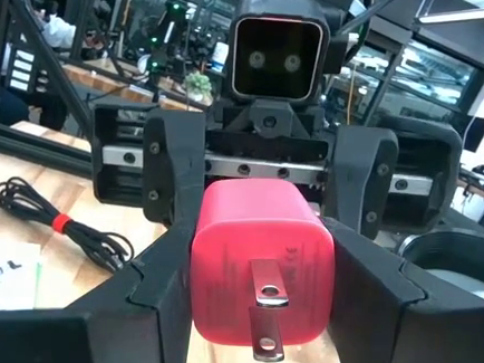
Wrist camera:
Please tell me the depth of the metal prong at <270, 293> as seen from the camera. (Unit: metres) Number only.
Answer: 0.077
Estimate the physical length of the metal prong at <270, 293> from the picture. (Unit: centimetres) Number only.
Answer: 1.1
